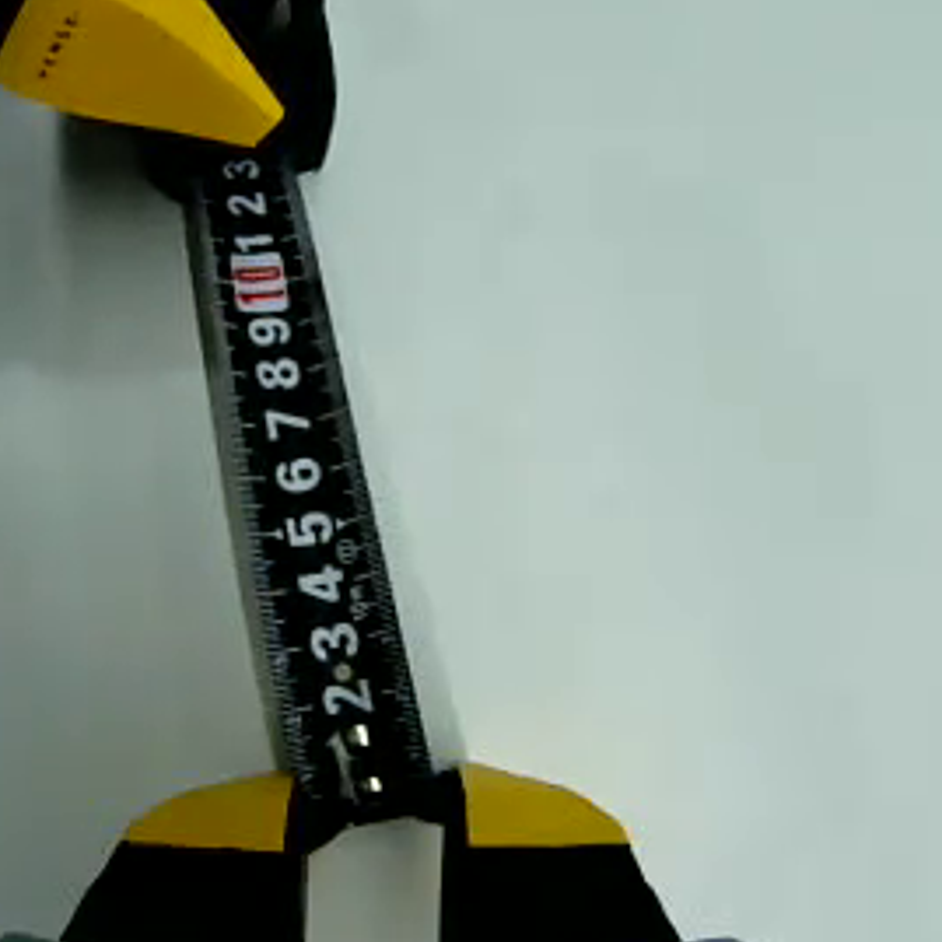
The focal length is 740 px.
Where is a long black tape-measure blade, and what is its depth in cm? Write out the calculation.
Location: (316, 579)
Endpoints: (231, 507), (364, 477)
Apparent span = sqrt((364 - 231)^2 + (507 - 477)^2) = 136 px
Actual span ≈ 2.3 cm
Distance from the camera = focal length * actual span / apparent span = 740 * 2.3 / 136 = 12.5 cm
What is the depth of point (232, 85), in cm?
11.5
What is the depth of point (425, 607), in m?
0.137
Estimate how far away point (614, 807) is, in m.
0.124
